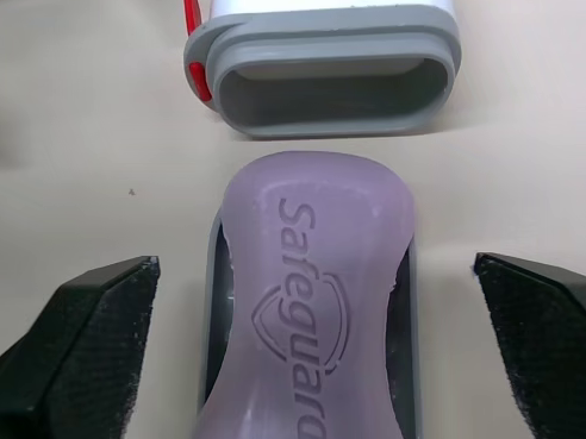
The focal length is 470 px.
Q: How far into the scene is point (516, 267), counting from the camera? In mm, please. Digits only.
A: 87
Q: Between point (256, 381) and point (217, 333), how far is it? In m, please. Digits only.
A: 0.031
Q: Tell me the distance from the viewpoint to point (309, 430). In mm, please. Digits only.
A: 89
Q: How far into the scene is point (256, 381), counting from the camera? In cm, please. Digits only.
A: 9.3
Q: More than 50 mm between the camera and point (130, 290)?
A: yep
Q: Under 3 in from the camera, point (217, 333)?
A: nope
